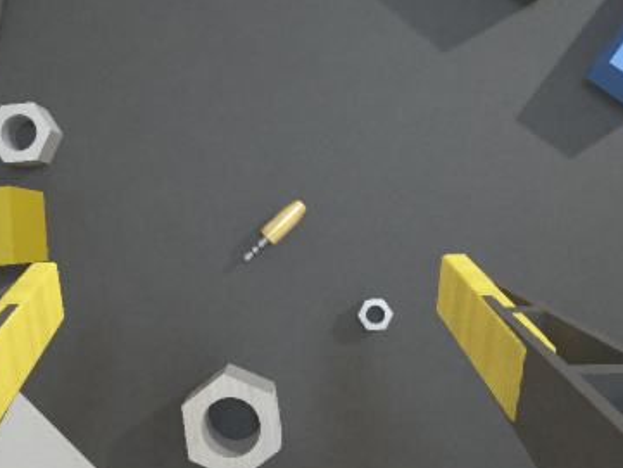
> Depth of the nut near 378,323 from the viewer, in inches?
9.8
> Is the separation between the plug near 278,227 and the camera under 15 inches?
Yes
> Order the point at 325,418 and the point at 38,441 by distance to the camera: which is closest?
point at 325,418
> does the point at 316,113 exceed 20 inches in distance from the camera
No
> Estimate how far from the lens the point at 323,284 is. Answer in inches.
10.1
